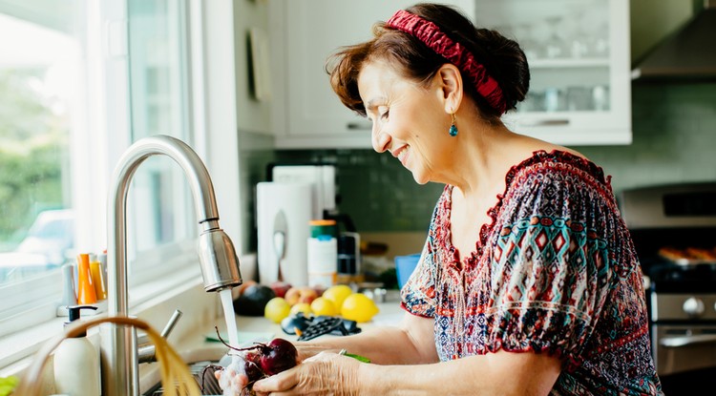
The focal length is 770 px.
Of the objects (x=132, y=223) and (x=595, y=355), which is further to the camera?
(x=132, y=223)

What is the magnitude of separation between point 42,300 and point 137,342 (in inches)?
18.4

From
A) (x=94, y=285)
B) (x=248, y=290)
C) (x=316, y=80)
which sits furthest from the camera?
(x=316, y=80)

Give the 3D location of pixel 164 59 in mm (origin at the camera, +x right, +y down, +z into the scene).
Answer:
(-621, -445, 2486)

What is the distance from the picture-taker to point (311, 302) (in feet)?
7.75

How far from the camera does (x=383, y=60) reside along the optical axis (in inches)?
57.7

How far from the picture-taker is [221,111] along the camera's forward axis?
2639 mm

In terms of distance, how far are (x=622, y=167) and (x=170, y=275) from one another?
6.97 ft

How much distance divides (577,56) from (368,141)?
910mm

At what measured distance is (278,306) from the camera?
226cm

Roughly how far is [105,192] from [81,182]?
64mm

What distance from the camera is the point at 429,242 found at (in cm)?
164

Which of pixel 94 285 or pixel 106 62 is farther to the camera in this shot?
pixel 106 62

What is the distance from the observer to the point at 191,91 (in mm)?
2641

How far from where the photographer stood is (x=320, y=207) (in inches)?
113

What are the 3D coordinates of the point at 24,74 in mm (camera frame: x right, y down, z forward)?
(-723, -267, 1676)

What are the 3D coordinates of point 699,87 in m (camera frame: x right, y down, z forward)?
(1.52, -0.49, 3.45)

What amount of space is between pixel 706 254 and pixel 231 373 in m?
2.21

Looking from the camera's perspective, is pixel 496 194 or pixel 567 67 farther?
pixel 567 67

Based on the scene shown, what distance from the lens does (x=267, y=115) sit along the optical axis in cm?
311

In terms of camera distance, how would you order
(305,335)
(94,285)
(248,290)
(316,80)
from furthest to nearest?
(316,80) > (248,290) > (305,335) > (94,285)

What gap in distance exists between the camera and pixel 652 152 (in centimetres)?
346

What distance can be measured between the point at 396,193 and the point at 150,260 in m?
1.59
